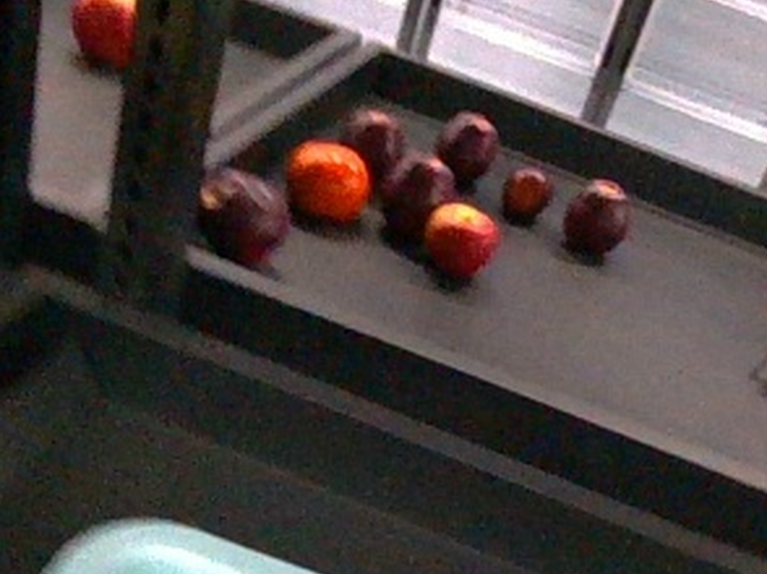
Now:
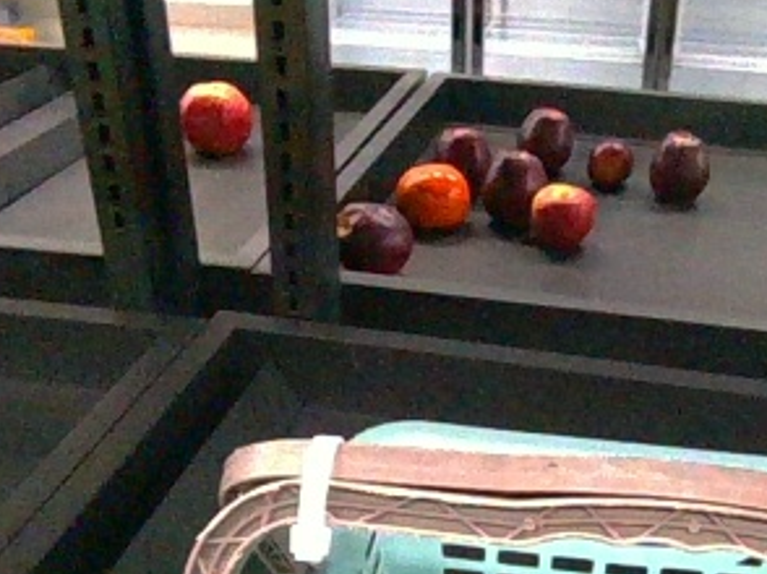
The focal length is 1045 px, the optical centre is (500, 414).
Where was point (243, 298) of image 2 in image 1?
[70, 255]
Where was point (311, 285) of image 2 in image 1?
[146, 266]
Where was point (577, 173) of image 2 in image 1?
[491, 193]
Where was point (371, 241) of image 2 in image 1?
[239, 221]
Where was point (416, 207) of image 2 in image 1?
[307, 188]
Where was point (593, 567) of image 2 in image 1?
out of view
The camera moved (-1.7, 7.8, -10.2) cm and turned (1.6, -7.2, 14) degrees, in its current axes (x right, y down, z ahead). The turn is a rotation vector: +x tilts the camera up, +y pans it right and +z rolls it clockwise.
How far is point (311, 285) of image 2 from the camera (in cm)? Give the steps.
In image 1: (146, 266)
Lens distortion: small
Without the rotation = (146, 266) rotated by (-1.6, 7.2, -14) degrees = (266, 371)
Parallax in y = 371 - 285 = 86 px
Pixels from centre = 371 - 414 = -43 px
Depth = (focal length · move down - pixels from centre · move ahead) / parallax = (1045 · 7.8 - (-43) · (-10.2)) / 86 = (8151 - 438.6) / 86 = 7712.4 / 86 = 89.7 cm
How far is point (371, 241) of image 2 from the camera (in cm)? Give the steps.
In image 1: (239, 221)
Lens distortion: small
Without the rotation = (239, 221) rotated by (-1.6, 7.2, -14) degrees = (341, 306)
Parallax in y = 306 - 241 = 65 px
Pixels from centre = 306 - 414 = -108 px
Depth = (focal length · move down - pixels from centre · move ahead) / parallax = (1045 · 7.8 - (-108) · (-10.2)) / 65 = (8151 - 1101.6) / 65 = 7049.4 / 65 = 108.5 cm
